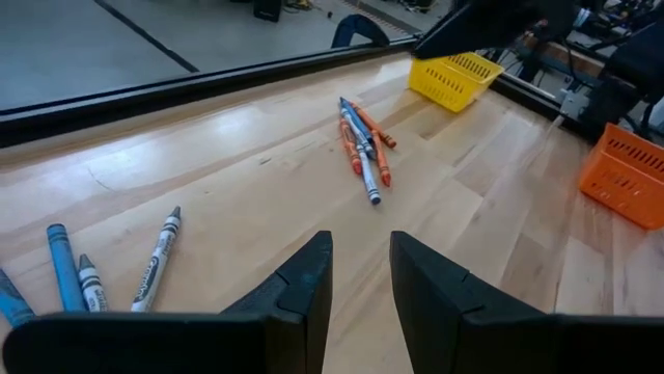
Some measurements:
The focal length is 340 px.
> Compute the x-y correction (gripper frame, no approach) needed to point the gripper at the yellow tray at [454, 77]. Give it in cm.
Right 15.8 centimeters / up 4.3 centimeters
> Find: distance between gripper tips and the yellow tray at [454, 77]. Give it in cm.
Approx. 43.2 centimeters
